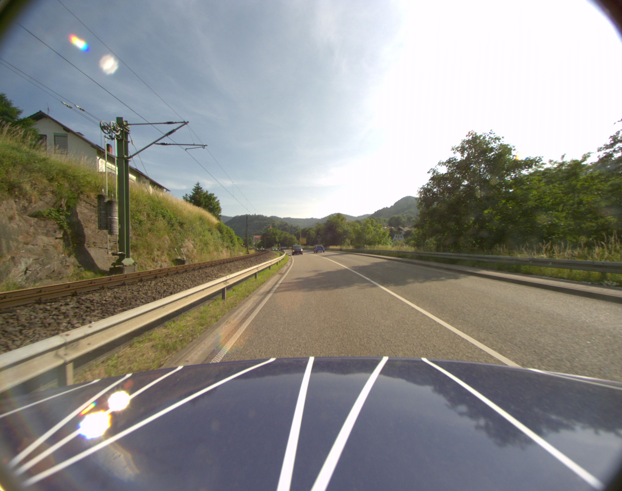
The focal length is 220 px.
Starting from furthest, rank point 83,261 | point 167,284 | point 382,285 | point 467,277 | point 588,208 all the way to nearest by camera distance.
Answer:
point 588,208, point 83,261, point 467,277, point 382,285, point 167,284

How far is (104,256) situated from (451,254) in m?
18.9

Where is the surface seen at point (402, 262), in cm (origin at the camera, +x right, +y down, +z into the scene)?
(640, 103, 1546)

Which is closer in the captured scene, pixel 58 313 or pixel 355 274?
pixel 58 313

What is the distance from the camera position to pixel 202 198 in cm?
4627

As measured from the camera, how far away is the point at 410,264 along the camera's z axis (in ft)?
46.7

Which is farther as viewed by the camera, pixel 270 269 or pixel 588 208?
pixel 588 208

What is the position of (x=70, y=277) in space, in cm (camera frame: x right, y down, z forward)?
(-1008, 124, 910)

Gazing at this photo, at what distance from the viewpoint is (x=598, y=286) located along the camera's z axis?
614 cm

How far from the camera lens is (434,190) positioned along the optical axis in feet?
54.5

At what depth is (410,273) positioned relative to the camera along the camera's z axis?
1082 cm

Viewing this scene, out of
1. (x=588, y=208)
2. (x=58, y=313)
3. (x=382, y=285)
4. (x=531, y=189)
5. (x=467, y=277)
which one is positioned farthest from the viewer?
(x=588, y=208)

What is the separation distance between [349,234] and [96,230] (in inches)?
2055

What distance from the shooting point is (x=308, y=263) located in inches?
797

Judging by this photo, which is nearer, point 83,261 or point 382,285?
point 382,285

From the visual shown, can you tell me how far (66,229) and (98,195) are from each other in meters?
2.53

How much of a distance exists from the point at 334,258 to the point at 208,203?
36.8 metres

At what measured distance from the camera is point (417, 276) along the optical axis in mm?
9799

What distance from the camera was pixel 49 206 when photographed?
8.73 m

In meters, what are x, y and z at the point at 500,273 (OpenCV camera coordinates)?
(7.90, 1.07, 9.16)

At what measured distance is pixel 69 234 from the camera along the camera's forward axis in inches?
367

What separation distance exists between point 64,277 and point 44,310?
6.69 metres

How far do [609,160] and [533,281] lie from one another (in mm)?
24545
